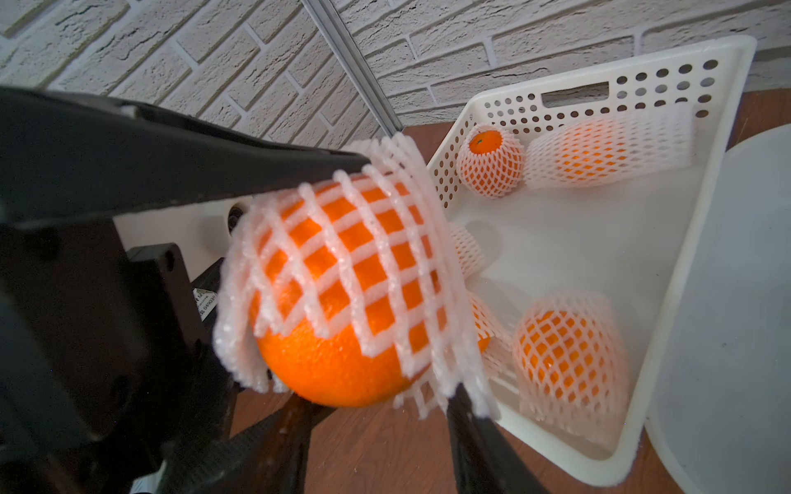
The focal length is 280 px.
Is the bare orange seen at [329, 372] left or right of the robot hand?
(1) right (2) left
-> (2)
